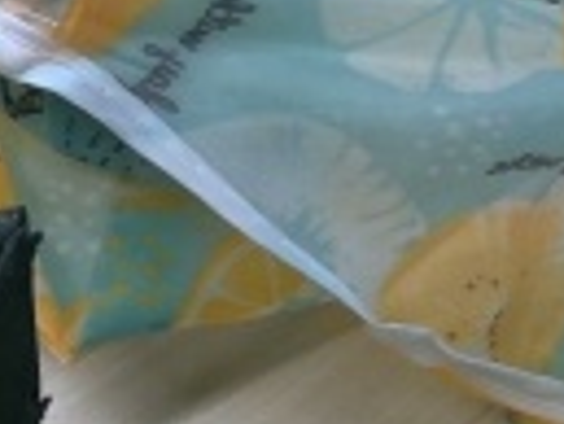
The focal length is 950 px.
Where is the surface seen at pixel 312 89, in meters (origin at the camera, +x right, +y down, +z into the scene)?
(0.004, -0.016, 0.127)

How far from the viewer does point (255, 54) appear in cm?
12.5

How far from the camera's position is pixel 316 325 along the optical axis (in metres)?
0.170

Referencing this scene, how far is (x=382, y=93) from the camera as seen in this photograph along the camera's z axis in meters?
0.131

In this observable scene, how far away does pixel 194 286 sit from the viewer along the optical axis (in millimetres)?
143

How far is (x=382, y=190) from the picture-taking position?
13.3 centimetres

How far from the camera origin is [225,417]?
6.43 inches

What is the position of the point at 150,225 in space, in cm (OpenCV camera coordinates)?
(-1.8, 0.2, 13.1)

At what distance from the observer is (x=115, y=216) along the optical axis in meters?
0.127

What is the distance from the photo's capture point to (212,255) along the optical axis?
0.143 m

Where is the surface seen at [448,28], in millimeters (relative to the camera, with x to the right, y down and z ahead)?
(22, -25, 130)

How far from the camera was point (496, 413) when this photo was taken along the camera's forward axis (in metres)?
0.164
